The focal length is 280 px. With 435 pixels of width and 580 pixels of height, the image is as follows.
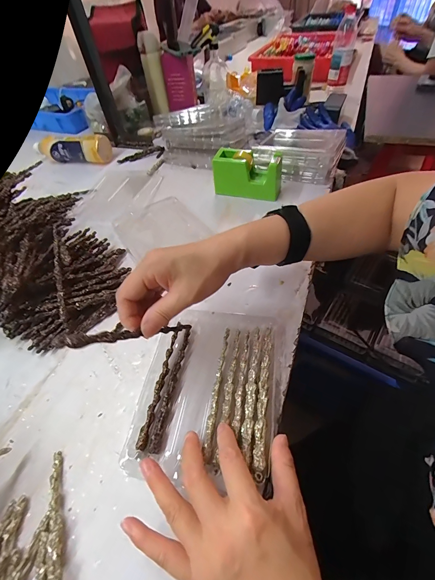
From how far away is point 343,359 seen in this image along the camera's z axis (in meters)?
0.649

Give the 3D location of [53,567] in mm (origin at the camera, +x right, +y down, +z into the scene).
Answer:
(-130, 221, 221)

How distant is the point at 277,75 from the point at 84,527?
93.5 centimetres

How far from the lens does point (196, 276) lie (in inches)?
10.31

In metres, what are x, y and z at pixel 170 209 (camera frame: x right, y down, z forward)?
(-0.092, -0.160, 0.551)

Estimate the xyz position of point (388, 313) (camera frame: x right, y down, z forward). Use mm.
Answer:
(191, 26, 310)

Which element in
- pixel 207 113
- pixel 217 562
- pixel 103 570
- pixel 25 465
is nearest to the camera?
pixel 217 562

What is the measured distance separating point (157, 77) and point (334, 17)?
1475 millimetres

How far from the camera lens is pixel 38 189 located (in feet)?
2.220

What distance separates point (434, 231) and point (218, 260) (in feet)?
0.668

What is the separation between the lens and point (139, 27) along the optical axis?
76.6cm

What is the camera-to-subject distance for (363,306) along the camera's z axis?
81.3cm

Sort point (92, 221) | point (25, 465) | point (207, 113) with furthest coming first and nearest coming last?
point (207, 113) > point (92, 221) > point (25, 465)

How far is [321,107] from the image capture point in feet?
2.371

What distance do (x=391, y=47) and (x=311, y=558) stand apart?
1824mm

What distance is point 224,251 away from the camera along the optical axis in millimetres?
278

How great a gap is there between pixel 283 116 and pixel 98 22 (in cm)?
55.3

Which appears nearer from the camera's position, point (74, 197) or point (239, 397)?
point (239, 397)

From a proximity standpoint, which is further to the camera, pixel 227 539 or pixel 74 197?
pixel 74 197

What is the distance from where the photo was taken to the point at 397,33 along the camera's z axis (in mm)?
1265

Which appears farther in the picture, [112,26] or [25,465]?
[112,26]

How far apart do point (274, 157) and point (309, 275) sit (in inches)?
10.19

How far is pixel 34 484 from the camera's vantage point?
0.888 ft
